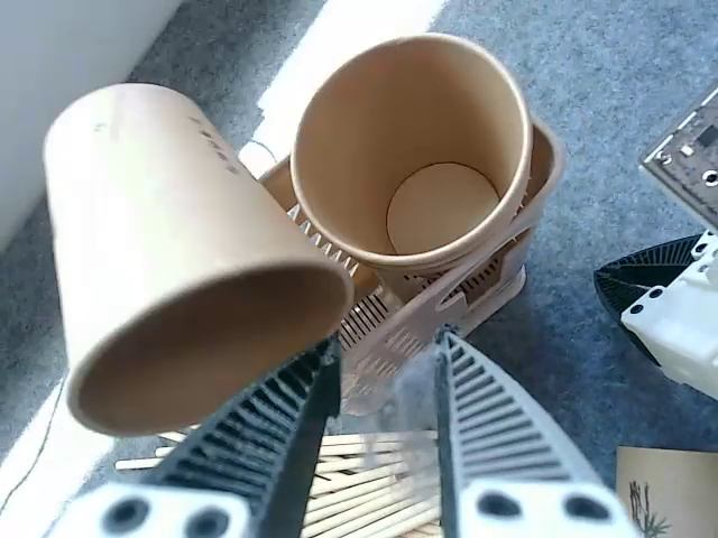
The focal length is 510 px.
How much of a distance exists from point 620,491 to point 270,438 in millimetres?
213

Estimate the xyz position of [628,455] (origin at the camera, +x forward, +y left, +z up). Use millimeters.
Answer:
(240, -127, -89)

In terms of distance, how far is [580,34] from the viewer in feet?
1.135

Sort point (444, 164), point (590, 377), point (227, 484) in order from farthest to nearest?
1. point (590, 377)
2. point (444, 164)
3. point (227, 484)

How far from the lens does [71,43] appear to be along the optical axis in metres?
0.396

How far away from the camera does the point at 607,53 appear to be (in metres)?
0.337

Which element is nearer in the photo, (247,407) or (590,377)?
(247,407)

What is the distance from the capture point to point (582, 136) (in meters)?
0.328

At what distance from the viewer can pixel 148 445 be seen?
1.151 feet

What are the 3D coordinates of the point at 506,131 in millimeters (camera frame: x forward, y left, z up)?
(176, -51, 47)

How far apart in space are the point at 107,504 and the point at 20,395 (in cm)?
39.2

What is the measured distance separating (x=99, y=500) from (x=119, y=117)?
112mm

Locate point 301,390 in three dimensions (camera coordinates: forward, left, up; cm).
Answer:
(11.2, 1.3, -2.7)

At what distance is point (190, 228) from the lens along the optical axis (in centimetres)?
12.2

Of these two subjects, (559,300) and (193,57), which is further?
(193,57)

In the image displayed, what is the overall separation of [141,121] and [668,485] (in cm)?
25.2

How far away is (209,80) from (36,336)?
0.249 m

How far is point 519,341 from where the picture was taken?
1.001 ft

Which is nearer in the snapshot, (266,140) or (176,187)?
(176,187)

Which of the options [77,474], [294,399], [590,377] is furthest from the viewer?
[77,474]

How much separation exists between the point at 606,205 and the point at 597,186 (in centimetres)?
1.4

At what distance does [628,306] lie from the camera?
23.4 cm

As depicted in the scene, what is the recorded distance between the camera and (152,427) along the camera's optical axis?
141mm
